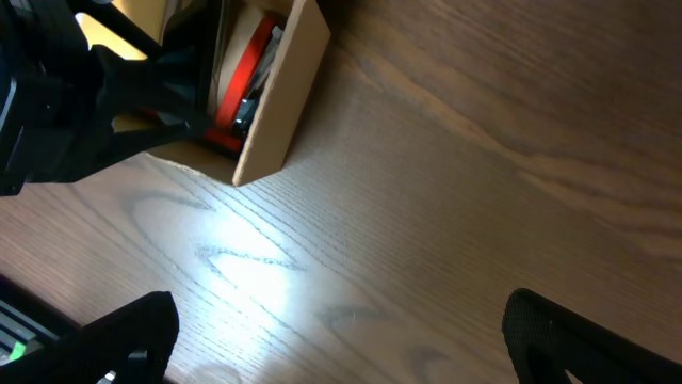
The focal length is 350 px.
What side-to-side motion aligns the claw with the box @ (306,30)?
Roughly 23 mm to the left for the box @ (306,30).
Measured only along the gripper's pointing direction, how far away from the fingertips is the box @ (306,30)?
The box @ (306,30) is 185 mm ahead.
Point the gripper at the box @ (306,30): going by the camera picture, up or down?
Camera frame says up.
